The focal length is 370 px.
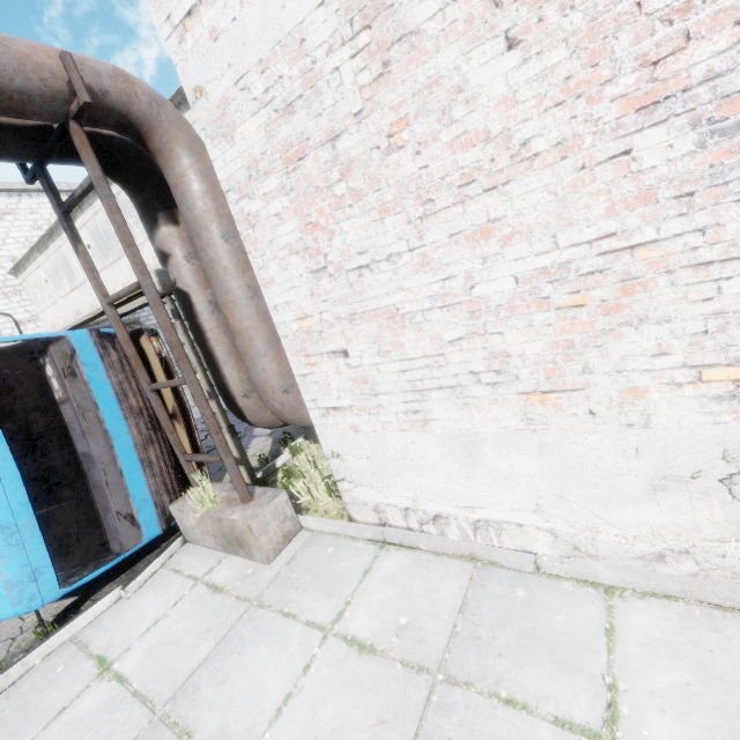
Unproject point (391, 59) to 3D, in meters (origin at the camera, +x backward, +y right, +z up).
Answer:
(-2.34, 0.14, 1.96)

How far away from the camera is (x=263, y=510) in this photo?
414cm

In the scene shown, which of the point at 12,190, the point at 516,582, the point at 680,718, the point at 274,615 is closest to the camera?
the point at 680,718

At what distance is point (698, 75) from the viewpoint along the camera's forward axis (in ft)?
5.66

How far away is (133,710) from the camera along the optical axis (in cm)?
299

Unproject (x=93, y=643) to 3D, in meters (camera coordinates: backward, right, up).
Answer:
(-3.85, -2.88, -2.84)

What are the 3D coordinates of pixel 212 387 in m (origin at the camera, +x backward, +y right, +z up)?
(-4.81, -2.05, -0.23)

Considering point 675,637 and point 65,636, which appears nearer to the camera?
point 675,637

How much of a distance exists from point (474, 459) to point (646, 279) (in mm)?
1798

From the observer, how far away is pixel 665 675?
2150 mm

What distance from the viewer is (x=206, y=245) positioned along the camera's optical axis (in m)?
4.31

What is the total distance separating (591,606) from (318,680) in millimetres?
2064

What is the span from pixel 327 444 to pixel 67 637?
349 centimetres

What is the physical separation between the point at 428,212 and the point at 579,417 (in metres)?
1.79

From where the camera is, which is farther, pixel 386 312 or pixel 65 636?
pixel 65 636

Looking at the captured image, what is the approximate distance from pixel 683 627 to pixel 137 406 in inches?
236

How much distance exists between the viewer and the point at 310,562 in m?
3.97

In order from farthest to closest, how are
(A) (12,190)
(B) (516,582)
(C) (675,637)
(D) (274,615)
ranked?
(A) (12,190)
(D) (274,615)
(B) (516,582)
(C) (675,637)

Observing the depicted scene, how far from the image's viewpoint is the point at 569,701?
85.7 inches

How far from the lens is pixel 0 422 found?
5398 mm

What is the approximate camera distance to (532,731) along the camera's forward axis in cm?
210

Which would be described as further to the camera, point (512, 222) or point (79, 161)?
point (79, 161)

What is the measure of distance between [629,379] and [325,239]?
2.44m
